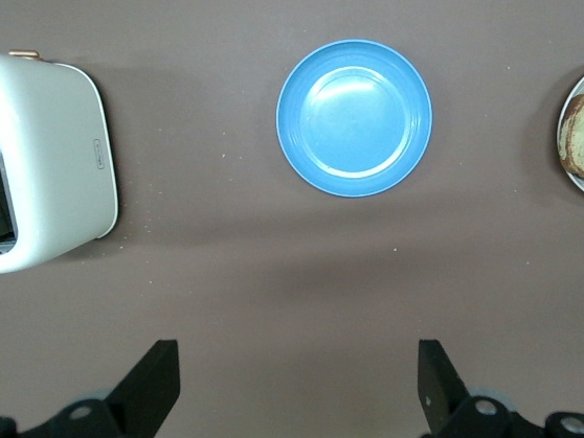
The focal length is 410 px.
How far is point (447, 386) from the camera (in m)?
0.116
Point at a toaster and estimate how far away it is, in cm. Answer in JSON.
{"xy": [51, 175], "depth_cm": 41.6}
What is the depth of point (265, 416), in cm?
62.0
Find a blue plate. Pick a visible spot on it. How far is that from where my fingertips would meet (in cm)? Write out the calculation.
Where the fingertips would meet: at (300, 347), depth ~ 16.4 cm
Blue plate: at (354, 114), depth ~ 53.1 cm
Ahead = object depth - fingertip depth = 53.1 - 16.4 = 36.7 cm
Right of the fingertips ~ 4.8 cm
Down from the fingertips ~ -16.7 cm
Distance = sqrt(ahead**2 + right**2 + down**2) = sqrt(36.7**2 + 4.8**2 + (-16.7)**2) = 40.6 cm
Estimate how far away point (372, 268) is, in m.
0.577
